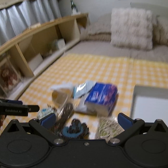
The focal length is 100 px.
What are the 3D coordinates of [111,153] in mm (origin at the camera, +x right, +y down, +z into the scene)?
(16, 42, 45)

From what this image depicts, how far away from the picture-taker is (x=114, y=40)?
710mm

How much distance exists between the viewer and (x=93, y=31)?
830mm

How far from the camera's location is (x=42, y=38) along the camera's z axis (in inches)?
32.28

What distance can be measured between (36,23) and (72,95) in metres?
0.929

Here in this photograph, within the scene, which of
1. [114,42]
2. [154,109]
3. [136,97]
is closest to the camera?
[154,109]

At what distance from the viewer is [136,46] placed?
0.593 metres

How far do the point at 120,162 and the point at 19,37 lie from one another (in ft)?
2.058

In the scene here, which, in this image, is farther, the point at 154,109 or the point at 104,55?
the point at 104,55

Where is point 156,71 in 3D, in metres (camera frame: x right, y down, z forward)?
(0.369, -0.070, 0.388)

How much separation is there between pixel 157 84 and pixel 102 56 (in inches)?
15.29

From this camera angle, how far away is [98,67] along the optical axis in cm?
52.7

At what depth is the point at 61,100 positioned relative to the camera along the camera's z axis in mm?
347

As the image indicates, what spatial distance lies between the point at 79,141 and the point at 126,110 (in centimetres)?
28.4

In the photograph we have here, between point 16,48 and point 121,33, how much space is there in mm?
730

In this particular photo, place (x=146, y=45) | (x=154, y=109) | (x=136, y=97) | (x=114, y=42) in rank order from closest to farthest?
(x=154, y=109)
(x=136, y=97)
(x=146, y=45)
(x=114, y=42)

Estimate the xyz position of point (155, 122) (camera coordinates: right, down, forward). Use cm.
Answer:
(7.5, 3.9, 7.4)

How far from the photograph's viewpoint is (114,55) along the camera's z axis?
23.88 inches

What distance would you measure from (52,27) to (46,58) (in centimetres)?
44.2

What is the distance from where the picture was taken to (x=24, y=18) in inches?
25.24

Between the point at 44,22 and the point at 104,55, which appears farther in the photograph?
the point at 44,22

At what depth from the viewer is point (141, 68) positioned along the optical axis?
440mm

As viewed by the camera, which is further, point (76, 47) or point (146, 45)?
point (76, 47)
